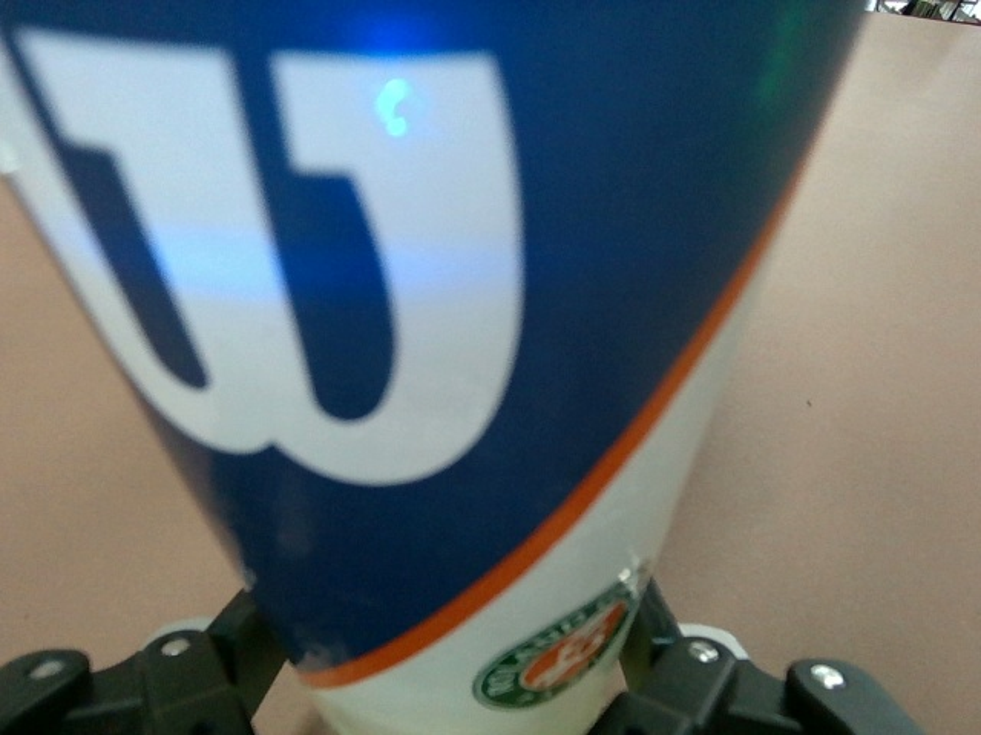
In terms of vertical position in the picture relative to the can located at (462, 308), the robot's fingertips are further down.
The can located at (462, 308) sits 109 millimetres from the gripper's fingertips.
